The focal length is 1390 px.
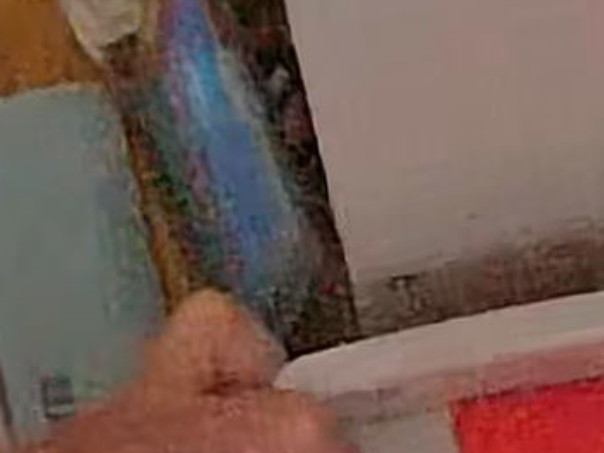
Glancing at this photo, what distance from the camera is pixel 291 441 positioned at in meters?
0.263

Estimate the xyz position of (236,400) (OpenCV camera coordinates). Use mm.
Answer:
(-13, 34, 270)

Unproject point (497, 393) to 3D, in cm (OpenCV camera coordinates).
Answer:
(4.2, 3.6, 29.9)

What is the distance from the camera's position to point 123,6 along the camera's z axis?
0.529m

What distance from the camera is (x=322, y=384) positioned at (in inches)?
10.71

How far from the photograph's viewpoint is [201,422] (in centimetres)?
27.0

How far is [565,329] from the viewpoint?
26.2 cm

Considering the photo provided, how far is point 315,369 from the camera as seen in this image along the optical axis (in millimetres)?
273

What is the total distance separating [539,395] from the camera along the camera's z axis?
298mm

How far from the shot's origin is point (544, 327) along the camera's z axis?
0.862 ft

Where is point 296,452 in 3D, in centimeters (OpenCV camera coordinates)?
(-0.1, 4.3, 26.2)

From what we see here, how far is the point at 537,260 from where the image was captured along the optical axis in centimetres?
28.0
